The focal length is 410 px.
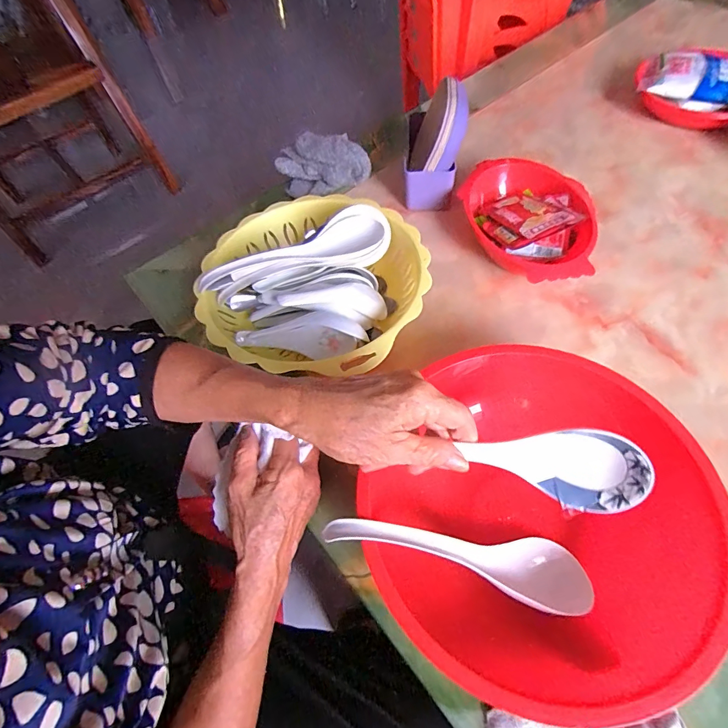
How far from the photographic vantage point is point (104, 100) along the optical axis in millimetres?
1355

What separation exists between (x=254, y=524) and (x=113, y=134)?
5.584 ft

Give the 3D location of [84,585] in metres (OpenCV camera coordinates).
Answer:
(-0.180, 0.143, 0.263)

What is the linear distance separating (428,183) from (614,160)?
290mm

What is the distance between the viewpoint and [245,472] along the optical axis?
1.086ft

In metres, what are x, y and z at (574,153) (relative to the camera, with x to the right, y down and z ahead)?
(0.320, -0.319, 0.618)

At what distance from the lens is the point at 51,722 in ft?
0.671

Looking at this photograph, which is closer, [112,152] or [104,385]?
[104,385]

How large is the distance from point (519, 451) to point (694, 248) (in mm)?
415

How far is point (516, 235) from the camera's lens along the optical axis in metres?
0.483

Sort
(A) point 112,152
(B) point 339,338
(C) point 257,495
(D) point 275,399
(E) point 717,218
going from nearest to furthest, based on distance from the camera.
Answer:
(D) point 275,399
(C) point 257,495
(B) point 339,338
(E) point 717,218
(A) point 112,152

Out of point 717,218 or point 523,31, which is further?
point 523,31

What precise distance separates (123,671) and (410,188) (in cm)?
56.6

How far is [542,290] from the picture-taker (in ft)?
1.597

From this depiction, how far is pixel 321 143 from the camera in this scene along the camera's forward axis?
1.939ft

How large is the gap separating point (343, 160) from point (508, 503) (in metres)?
0.490

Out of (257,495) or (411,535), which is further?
(257,495)

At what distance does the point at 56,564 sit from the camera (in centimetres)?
25.6

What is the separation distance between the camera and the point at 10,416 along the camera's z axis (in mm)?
248

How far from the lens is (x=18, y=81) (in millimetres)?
1168

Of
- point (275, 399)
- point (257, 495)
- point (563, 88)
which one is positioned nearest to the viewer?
point (275, 399)

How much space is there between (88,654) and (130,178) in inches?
65.63

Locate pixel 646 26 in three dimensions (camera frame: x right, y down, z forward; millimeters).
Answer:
(564, -675, 814)
